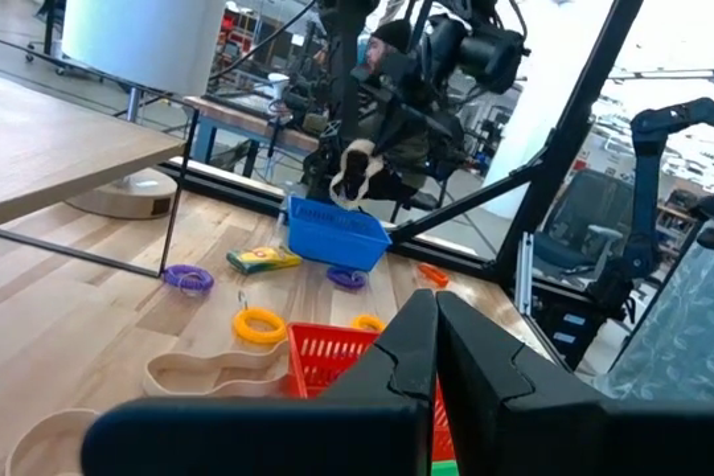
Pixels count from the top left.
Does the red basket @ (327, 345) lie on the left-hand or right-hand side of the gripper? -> left
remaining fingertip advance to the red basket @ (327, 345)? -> 21.2 centimetres
